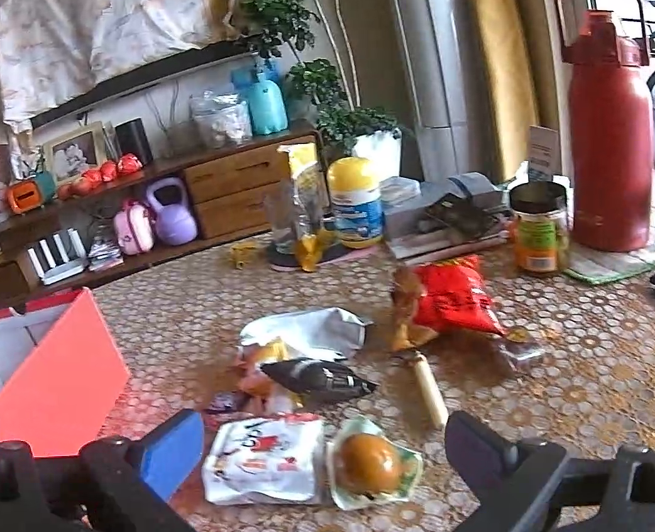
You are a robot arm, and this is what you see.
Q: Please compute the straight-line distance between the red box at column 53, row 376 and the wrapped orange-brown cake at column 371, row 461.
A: Approximately 24.5 cm
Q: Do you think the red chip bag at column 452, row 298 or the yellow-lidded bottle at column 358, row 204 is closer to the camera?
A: The red chip bag
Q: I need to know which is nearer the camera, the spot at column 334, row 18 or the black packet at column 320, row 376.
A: The black packet at column 320, row 376
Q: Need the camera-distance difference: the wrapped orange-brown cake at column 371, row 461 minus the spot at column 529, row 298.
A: Approximately -15.8 cm
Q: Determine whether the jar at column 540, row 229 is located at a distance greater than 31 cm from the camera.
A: Yes
